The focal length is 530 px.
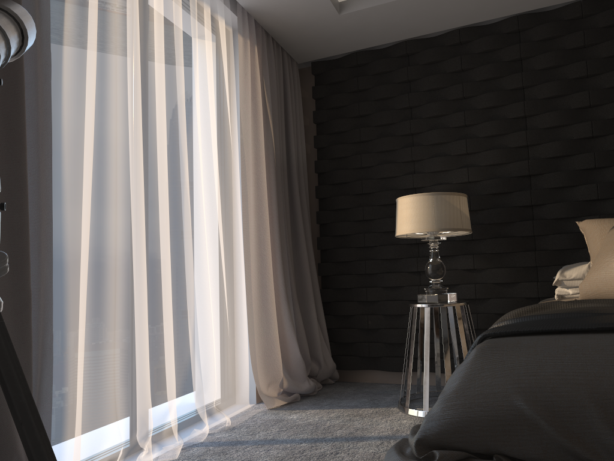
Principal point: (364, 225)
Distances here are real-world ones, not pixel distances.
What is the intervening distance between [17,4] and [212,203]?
70.2 inches

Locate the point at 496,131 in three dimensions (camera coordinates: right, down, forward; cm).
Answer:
(89, -63, 356)

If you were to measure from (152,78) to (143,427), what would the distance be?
1.52 m

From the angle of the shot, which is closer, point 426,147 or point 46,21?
point 46,21

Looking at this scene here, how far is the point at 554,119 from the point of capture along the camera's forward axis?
3.41 meters

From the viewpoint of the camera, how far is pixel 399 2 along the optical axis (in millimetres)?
3351

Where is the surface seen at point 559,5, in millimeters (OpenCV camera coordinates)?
(1307, -1479, 3547)

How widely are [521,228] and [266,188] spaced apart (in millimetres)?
1685

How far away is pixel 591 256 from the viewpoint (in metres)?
2.78

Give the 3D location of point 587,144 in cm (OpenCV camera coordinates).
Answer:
(142, -51, 336)

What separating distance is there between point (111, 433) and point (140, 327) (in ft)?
1.35

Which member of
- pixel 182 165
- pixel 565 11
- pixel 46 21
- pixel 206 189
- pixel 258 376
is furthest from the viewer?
pixel 565 11

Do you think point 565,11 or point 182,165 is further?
point 565,11

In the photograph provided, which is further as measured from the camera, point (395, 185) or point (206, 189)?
point (395, 185)

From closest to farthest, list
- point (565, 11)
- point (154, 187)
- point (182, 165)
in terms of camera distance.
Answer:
point (154, 187), point (182, 165), point (565, 11)

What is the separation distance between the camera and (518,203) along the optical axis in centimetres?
348

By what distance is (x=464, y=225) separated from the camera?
3.04m

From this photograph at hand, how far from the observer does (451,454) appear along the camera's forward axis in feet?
4.37

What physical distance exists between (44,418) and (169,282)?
832 millimetres

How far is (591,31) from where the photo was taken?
3370 mm

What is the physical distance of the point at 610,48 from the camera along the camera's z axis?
3319 millimetres

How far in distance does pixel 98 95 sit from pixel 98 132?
0.51 feet

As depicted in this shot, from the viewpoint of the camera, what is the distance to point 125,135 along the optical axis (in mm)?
2232
